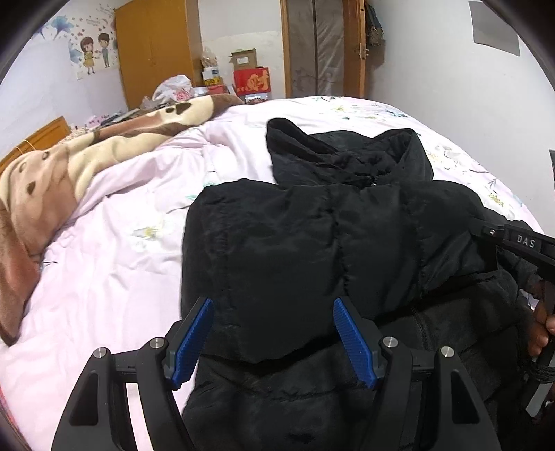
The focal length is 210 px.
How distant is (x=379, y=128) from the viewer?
569mm

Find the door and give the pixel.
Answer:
(319,48)

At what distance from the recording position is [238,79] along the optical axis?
6.016ft

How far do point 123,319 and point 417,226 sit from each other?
365 mm

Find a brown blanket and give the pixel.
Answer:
(51,181)

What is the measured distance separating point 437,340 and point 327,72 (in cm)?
309.7

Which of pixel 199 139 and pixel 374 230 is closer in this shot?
pixel 374 230

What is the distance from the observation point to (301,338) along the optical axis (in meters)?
0.159

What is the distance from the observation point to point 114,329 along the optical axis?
21.4 cm

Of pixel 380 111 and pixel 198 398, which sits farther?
pixel 380 111

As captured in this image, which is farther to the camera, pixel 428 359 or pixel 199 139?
pixel 199 139

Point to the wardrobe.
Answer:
(156, 45)

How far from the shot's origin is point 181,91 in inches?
50.70

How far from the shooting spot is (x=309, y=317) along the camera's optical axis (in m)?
0.160

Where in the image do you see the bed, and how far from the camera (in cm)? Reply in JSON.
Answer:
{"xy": [104, 277], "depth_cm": 27.2}

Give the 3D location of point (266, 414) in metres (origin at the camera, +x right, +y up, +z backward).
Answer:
(-0.008, -0.141, -0.133)

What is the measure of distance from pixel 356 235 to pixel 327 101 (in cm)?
98.8

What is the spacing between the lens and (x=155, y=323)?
0.723ft

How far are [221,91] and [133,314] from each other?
7.791 feet

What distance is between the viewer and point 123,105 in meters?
1.451

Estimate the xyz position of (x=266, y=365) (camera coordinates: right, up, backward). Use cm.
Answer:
(-0.8, -10.7, -16.5)

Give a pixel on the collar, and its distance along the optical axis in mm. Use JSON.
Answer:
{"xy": [347, 160], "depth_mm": 331}
